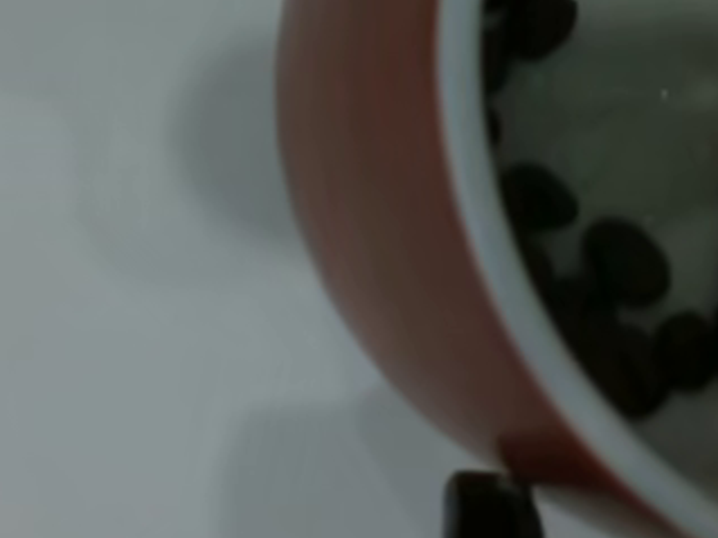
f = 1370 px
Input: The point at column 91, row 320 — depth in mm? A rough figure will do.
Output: 176
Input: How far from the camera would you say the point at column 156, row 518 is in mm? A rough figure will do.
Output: 179
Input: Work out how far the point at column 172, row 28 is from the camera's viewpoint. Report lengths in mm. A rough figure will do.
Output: 173
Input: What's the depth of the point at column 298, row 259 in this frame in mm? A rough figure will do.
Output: 177
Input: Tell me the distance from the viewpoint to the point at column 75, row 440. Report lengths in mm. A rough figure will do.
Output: 177
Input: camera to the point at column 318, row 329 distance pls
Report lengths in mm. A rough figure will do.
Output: 179
